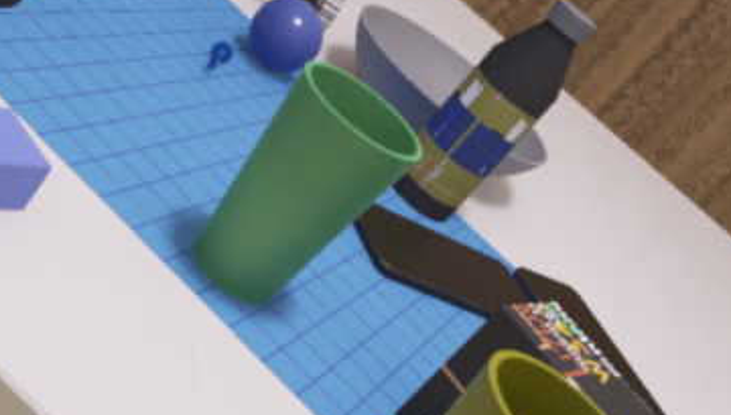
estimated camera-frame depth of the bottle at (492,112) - 74 cm
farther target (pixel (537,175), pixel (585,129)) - Pixel (585,129)
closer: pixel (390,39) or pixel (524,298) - Pixel (524,298)
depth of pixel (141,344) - 44 cm
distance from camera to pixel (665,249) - 115 cm
